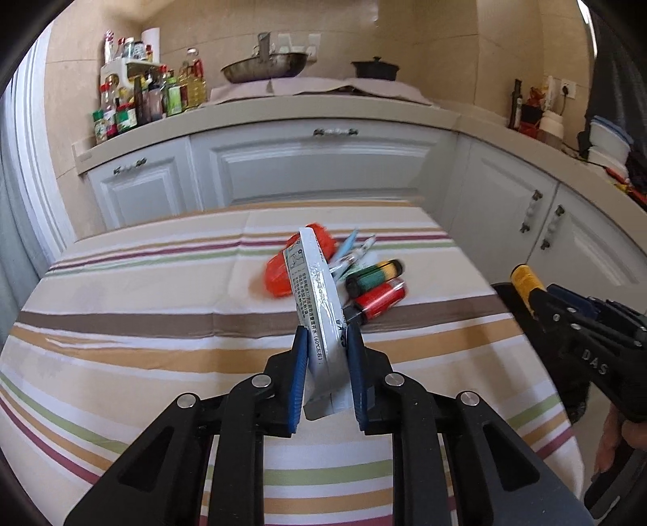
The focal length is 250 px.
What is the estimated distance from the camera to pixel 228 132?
0.528 meters

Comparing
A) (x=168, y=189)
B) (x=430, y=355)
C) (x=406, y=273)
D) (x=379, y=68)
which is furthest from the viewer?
(x=379, y=68)

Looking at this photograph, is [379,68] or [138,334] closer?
[138,334]

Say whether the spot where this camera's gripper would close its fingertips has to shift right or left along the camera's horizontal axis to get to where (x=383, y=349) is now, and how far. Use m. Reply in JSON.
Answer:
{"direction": "right", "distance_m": 0.047}

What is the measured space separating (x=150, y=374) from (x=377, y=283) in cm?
22.3

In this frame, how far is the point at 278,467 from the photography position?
0.390ft

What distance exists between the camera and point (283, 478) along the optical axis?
0.373 ft

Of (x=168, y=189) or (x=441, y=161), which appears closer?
(x=168, y=189)

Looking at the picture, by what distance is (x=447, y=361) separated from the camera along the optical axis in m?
0.181

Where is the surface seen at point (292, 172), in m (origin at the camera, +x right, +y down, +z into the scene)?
(-0.095, -0.275, 0.647)

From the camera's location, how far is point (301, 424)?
0.145m

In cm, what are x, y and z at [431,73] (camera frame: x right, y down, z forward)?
(46.7, -88.7, 76.5)

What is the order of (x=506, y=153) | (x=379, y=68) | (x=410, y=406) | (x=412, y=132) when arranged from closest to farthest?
(x=410, y=406)
(x=506, y=153)
(x=412, y=132)
(x=379, y=68)

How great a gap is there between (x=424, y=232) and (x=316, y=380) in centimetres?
29.3

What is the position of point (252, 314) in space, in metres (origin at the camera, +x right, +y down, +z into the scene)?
(-0.069, 0.040, 0.219)

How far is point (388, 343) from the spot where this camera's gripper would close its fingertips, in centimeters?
8.8

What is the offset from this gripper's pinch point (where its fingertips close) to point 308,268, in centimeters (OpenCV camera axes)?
(-0.9, -3.6, -0.2)

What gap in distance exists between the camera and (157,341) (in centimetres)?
18.6

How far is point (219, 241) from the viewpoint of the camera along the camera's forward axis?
0.314 meters

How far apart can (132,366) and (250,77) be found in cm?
83.8

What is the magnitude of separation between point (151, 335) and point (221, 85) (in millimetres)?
972

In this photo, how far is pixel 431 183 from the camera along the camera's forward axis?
74.7 cm

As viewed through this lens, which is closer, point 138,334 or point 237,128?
point 138,334

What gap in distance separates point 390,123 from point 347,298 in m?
0.590

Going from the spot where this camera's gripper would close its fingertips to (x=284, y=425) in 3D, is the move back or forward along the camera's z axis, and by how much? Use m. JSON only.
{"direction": "back", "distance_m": 0.068}

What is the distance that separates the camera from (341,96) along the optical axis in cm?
51.4

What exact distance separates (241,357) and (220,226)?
0.229 m
